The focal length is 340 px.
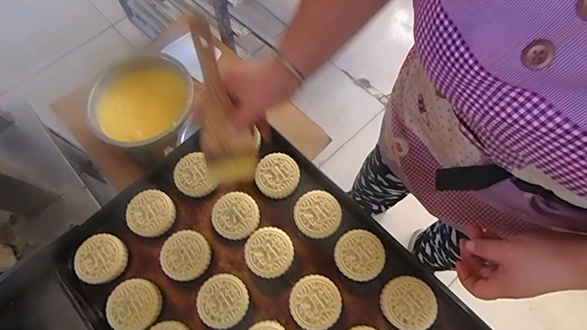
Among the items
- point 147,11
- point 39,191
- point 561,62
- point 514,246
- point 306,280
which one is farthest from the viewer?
point 147,11

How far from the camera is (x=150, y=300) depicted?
0.480 metres

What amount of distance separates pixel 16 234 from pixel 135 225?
0.757ft

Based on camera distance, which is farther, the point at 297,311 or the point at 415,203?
the point at 415,203

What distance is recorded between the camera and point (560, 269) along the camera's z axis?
35.0 centimetres

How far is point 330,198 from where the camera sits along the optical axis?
530 mm

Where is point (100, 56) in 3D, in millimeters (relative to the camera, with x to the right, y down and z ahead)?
(-973, -544, 1663)

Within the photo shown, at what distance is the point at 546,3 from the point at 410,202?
1.051 m

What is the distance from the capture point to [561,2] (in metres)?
0.177

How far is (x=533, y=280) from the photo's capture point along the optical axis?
36.9 cm

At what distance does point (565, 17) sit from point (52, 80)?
1.916 meters

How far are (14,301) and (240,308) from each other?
1.236 feet

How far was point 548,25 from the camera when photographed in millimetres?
184

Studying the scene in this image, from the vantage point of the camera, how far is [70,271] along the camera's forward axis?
1.677 feet

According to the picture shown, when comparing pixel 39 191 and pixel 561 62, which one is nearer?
pixel 561 62

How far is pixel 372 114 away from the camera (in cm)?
141.7

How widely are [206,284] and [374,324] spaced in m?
0.246

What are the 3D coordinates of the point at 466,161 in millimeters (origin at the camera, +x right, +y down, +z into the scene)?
(222, -5, 441)

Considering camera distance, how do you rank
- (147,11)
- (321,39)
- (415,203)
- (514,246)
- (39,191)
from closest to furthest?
(514,246), (321,39), (39,191), (415,203), (147,11)

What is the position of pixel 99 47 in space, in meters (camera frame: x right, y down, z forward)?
(-0.951, -0.576, 1.613)

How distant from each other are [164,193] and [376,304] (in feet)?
1.198

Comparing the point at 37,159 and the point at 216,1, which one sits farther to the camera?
the point at 216,1

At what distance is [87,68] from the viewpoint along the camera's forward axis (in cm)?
164.3
